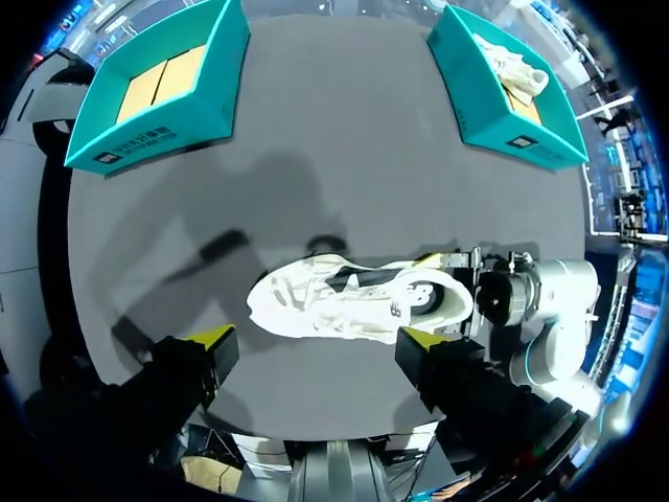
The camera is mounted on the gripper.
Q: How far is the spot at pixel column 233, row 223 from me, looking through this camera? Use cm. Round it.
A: around 32 cm
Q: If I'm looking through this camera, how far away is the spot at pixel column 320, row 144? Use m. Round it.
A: around 0.31 m
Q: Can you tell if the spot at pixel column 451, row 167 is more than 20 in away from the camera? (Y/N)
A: N
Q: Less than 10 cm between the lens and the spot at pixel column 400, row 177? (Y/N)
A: N
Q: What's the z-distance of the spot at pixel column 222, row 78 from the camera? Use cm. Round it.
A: around 23 cm
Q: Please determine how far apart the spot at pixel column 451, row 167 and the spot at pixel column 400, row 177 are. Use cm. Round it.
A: around 10 cm
